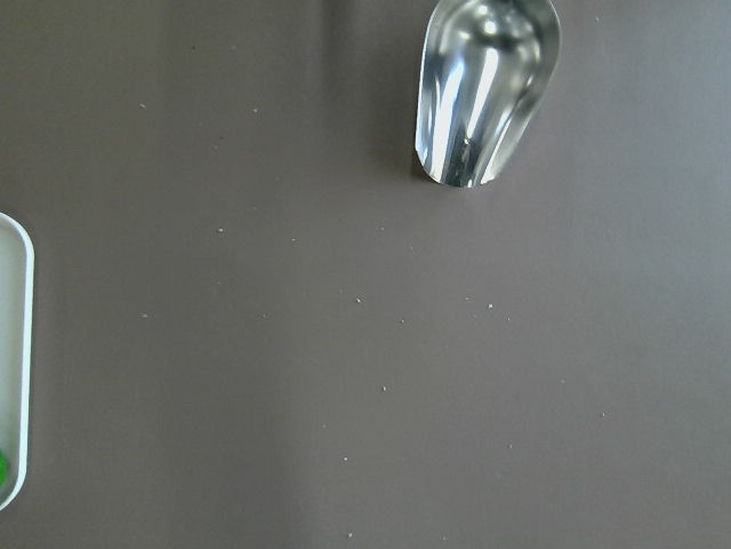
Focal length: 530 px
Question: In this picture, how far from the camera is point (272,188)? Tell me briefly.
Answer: The distance between the lens and point (272,188) is 40.9cm.

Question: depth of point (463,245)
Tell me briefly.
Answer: The picture puts point (463,245) at a depth of 41.4cm.

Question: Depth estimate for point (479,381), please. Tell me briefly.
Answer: The z-distance from the camera to point (479,381) is 40.9cm.

